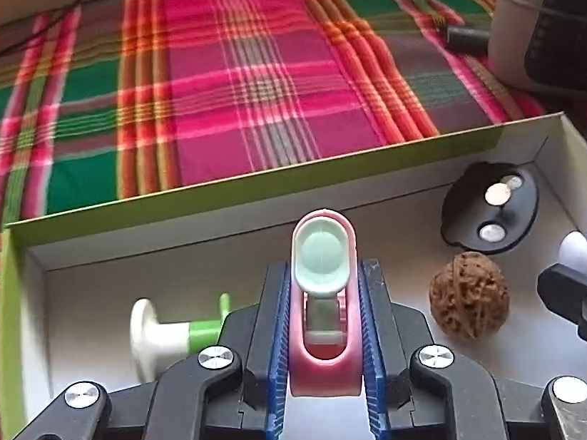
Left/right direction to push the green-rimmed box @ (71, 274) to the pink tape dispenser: right.
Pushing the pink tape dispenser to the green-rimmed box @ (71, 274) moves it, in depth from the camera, farther
